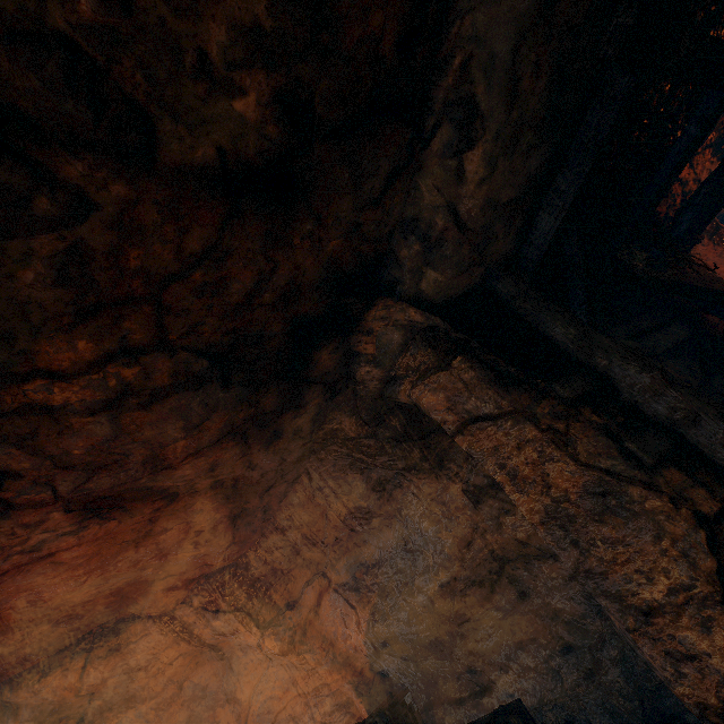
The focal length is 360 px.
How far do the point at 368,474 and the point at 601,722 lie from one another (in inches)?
152

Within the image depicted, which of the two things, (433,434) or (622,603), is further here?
(433,434)

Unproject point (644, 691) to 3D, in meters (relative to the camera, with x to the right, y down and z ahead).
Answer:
(2.98, 3.48, 3.82)

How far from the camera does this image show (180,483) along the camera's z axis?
4488 mm

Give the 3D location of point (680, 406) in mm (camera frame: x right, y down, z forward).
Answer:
(2459, 345, 2795)

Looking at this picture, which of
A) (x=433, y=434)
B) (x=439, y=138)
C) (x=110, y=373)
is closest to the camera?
(x=110, y=373)

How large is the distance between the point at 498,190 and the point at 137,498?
5.19m

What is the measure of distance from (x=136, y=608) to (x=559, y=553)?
6.97m

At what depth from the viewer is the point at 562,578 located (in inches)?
188

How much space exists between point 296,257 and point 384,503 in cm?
450

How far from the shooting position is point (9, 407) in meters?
2.73

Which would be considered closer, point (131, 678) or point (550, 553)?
point (550, 553)

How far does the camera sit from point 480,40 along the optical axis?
2.72m

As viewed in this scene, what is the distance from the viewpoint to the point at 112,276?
256 cm

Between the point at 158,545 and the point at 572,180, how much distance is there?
695 cm

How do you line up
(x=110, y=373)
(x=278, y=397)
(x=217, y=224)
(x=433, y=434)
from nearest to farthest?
(x=217, y=224), (x=110, y=373), (x=278, y=397), (x=433, y=434)

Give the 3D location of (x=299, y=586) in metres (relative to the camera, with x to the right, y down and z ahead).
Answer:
(-1.22, 4.38, 7.06)

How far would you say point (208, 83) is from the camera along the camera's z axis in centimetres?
213

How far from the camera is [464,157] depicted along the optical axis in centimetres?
325

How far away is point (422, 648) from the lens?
18.3 feet

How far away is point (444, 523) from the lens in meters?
5.33

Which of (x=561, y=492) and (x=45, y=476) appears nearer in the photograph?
(x=561, y=492)

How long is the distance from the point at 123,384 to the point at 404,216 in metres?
3.06
